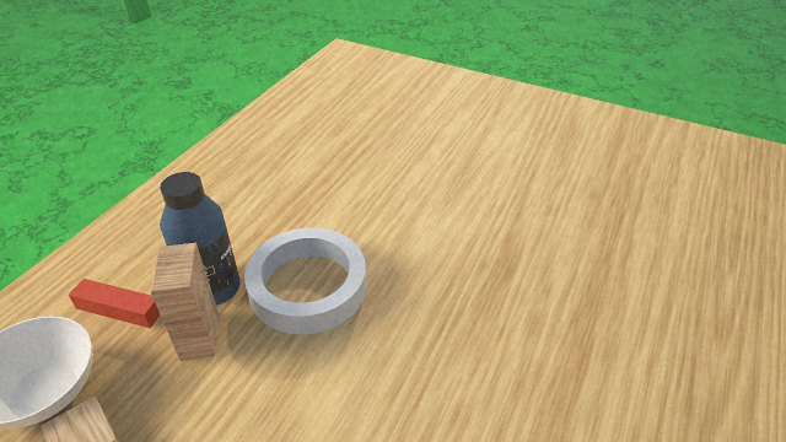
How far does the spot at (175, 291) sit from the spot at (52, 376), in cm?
13.5
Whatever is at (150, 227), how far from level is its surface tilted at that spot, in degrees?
0
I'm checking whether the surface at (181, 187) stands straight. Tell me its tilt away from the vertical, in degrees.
90
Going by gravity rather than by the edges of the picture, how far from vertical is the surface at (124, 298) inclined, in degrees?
90
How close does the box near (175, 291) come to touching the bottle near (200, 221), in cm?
0.7
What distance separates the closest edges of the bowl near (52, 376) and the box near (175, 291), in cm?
5.4
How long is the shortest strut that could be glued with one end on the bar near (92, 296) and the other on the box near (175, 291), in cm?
2.1
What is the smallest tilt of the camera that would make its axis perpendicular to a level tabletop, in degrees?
48
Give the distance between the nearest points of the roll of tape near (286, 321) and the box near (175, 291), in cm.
2.7
